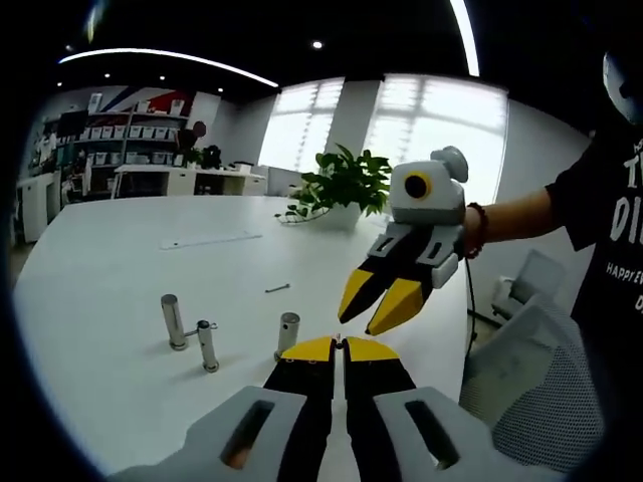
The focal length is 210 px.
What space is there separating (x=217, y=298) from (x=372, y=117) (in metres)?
3.034

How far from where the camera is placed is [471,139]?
1931 mm

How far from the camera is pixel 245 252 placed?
1.510ft

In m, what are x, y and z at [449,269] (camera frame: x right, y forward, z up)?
(0.097, 0.161, -0.021)

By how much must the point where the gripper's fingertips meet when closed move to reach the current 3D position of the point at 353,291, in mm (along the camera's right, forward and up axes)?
(11, 48, 22)

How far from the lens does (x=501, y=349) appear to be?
0.222 m

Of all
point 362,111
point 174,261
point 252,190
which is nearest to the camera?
point 174,261

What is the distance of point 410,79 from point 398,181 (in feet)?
10.537

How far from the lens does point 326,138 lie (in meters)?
3.175

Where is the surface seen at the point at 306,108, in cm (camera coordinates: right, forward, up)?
(-51.6, 339.9, 254.6)

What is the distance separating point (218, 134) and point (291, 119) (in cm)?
236.0

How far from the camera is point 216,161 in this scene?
313.5 cm

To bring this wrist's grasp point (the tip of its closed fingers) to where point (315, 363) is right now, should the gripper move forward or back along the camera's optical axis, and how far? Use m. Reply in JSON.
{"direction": "back", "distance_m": 0.034}

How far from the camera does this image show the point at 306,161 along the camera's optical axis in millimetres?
3450

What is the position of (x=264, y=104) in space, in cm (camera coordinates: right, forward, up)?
(-166.4, 410.1, 333.6)

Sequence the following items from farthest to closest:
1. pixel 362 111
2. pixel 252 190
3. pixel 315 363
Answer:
pixel 252 190 → pixel 362 111 → pixel 315 363

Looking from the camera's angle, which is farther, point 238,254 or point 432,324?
point 238,254

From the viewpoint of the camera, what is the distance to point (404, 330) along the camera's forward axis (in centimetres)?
32.5

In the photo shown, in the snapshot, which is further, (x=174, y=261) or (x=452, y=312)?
(x=452, y=312)

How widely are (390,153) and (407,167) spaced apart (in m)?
2.696

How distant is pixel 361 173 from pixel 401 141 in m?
2.042

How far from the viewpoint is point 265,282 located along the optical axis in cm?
36.7

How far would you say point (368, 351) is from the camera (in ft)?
0.296

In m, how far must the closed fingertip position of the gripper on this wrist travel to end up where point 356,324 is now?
0.215

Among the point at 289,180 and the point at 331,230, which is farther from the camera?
the point at 289,180

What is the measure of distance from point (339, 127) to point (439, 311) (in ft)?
10.308

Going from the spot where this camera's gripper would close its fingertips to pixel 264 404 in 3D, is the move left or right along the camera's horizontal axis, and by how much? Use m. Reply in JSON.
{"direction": "left", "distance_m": 0.026}
